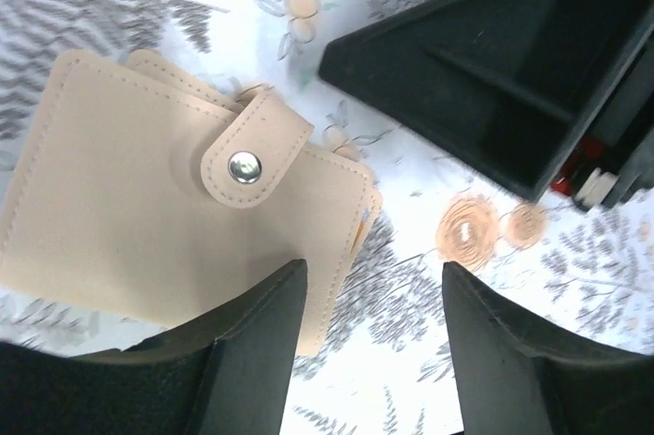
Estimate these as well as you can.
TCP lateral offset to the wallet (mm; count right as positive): -65
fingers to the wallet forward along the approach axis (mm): 9
